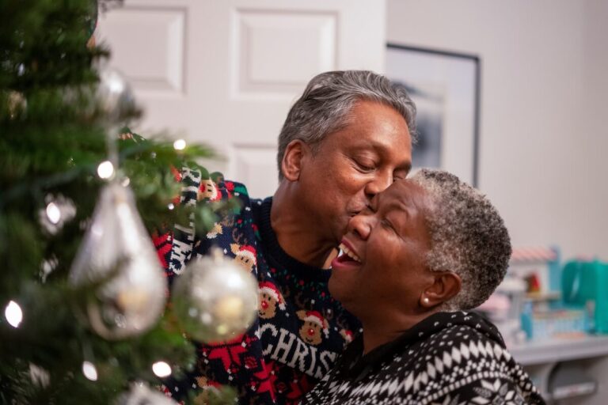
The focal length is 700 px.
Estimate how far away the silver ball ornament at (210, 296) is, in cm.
48.7
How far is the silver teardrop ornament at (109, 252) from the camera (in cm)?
42.6
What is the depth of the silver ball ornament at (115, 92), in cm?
47.5
